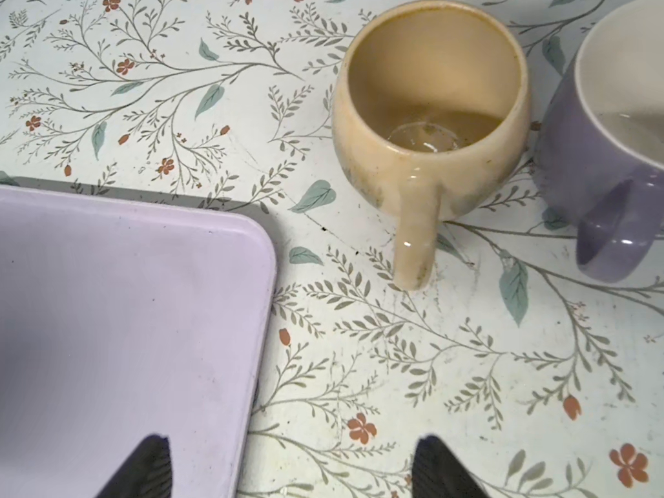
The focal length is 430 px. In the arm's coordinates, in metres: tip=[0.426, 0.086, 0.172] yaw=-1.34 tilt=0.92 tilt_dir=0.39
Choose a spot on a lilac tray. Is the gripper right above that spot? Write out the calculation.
Lilac tray: pixel (84, 324)
Spot straight below the gripper: (347, 438)
Gap right in the picture ~ -0.171 m
Gap up in the picture ~ 0.064 m
Picture right, in the arm's axes = (cos(yaw), sin(yaw)) = (cos(-1.34), sin(-1.34)) = (0.229, -0.973)
Picture up, in the arm's axes = (-sin(yaw), cos(yaw)) = (0.973, 0.229)
Move = gap right * picture right + gap up * picture up = -0.171 * (0.229, -0.973) + 0.064 * (0.973, 0.229) = (0.023, 0.181) m
Goal = tip + move = (0.426, 0.086) + (0.023, 0.181) = (0.449, 0.267) m
Distance to move = sqrt(0.023**2 + 0.181**2) = 0.182 m
Lined up (within 0.02 m)? 0.182 >= 0.02, so no
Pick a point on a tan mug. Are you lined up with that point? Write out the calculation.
Tan mug: pixel (433, 82)
Spot straight below the gripper: (347, 438)
Gap right in the picture ~ 0.065 m
Gap up in the picture ~ 0.179 m
Picture right, in the arm's axes = (cos(yaw), sin(yaw)) = (cos(-1.34), sin(-1.34)) = (0.229, -0.973)
Picture up, in the arm's axes = (-sin(yaw), cos(yaw)) = (0.973, 0.229)
Move = gap right * picture right + gap up * picture up = 0.065 * (0.229, -0.973) + 0.179 * (0.973, 0.229) = (0.189, -0.022) m
Goal = tip + move = (0.426, 0.086) + (0.189, -0.022) = (0.615, 0.064) m
Distance to move = sqrt(0.189**2 + (-0.022)**2) = 0.190 m
Lined up (within 0.02 m)? 0.190 >= 0.02, so no
